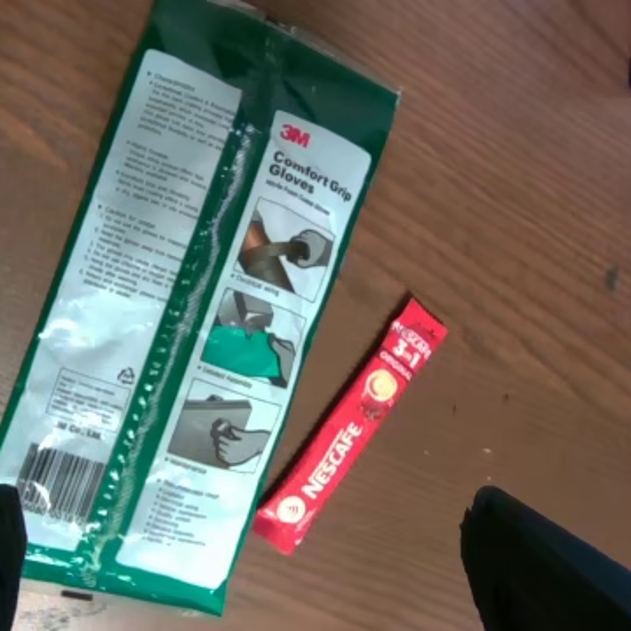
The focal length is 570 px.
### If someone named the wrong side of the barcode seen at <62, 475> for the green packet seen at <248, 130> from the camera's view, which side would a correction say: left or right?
Right.

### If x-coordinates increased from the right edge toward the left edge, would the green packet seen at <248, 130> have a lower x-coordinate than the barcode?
Yes.

